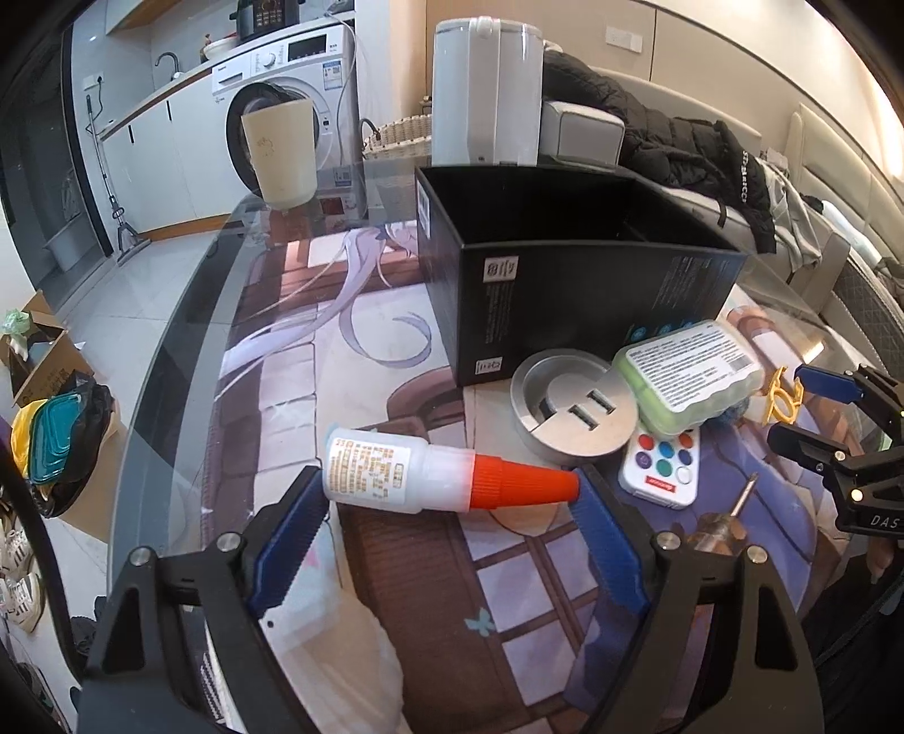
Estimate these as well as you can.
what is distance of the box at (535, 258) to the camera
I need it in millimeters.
121 millimeters
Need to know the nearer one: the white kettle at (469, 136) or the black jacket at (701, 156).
the white kettle
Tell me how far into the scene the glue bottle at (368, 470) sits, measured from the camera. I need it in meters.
0.103 meters
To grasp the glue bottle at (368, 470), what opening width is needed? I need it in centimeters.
2.0 centimeters
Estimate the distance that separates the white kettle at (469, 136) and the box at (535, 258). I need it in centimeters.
26.7 centimeters
